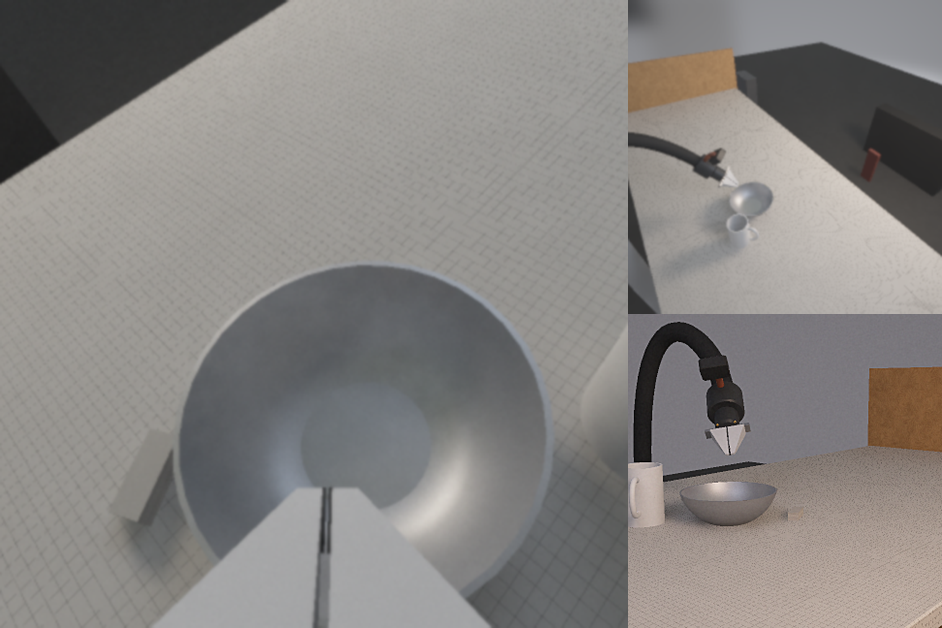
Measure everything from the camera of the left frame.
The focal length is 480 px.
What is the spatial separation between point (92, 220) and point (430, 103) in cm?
31.5

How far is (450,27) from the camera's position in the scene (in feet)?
1.597

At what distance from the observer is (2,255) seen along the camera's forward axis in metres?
0.418

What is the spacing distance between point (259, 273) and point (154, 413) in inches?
4.66

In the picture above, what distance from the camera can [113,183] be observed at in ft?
1.461

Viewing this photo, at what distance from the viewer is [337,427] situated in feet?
0.879

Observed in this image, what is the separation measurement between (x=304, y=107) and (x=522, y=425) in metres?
0.363

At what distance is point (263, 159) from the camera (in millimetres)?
423

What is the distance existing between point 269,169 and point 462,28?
0.860 ft

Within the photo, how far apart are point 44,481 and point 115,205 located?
0.238 m

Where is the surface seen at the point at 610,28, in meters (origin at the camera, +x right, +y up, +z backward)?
(0.278, 0.267, -0.433)

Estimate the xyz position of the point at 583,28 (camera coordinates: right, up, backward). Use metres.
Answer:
(0.256, 0.272, -0.442)

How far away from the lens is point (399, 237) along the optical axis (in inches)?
13.46

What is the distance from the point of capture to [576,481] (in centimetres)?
23.1

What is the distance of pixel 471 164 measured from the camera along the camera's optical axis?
1.212ft

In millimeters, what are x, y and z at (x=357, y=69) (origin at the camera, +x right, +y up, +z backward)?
(44, 245, -475)

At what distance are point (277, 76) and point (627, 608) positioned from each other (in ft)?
1.669

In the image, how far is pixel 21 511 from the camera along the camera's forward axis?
284 mm
